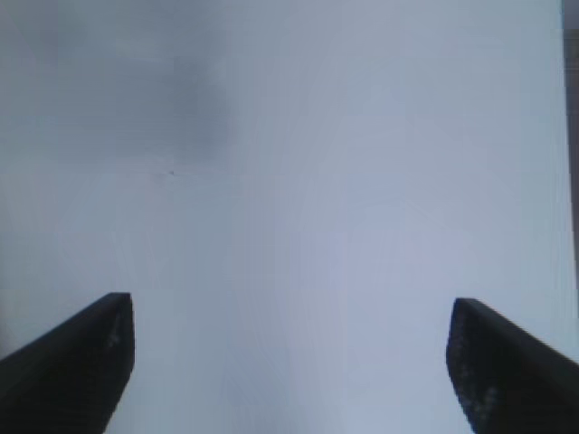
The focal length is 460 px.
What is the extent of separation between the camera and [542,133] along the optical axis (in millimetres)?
282

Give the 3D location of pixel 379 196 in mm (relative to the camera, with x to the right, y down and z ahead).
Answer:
(50, -7, 278)

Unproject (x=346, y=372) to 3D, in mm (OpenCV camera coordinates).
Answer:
(32, 104, 294)

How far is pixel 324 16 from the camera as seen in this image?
0.26 m

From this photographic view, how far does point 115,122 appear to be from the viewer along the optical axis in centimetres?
25.5

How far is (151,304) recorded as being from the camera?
275 millimetres

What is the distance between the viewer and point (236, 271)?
27.7 centimetres

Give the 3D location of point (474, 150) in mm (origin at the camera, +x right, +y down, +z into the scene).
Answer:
(107, -35, 279)

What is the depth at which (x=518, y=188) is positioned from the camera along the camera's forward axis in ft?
0.94

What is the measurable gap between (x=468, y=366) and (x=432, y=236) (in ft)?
0.59

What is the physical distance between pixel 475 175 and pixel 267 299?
0.482ft

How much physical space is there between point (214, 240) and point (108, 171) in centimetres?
7.1

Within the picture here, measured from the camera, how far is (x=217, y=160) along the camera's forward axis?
0.866 ft

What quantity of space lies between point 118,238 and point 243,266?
0.07 m

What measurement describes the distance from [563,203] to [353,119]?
0.14 m

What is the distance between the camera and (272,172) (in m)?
0.27

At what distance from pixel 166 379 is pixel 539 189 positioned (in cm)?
25.6

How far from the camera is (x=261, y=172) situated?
10.55 inches
